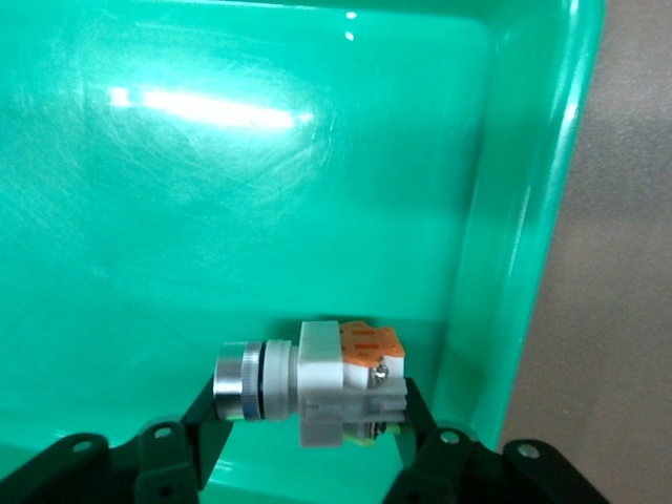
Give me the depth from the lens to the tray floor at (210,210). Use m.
about 0.158 metres

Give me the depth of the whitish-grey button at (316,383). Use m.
about 0.124 metres

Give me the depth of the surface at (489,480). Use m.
about 0.103 metres

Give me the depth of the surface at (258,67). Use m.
about 0.141 metres

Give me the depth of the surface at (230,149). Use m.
about 0.151 metres

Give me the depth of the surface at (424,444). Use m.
about 0.110 metres

